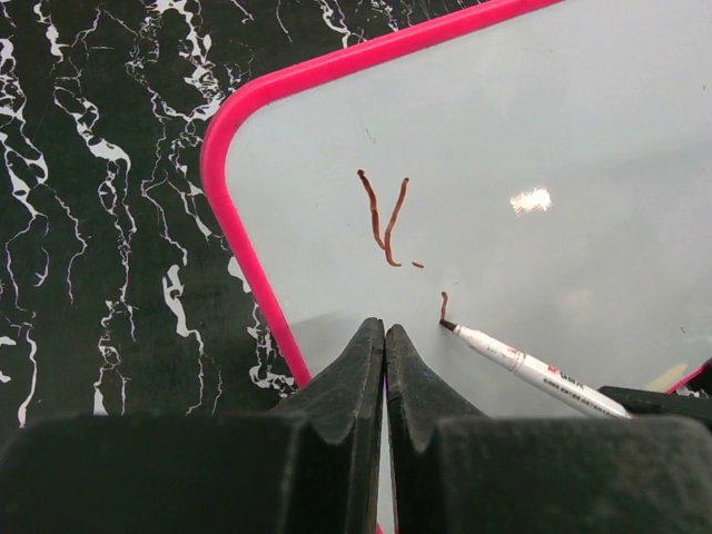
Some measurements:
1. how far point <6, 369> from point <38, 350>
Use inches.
Approximately 0.8 in
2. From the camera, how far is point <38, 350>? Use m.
Approximately 0.323 m
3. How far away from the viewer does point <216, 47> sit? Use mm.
Approximately 415 mm
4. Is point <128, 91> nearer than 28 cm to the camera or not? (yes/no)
No
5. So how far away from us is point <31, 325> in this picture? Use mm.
Approximately 327 mm
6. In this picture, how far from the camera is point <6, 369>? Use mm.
Approximately 317 mm
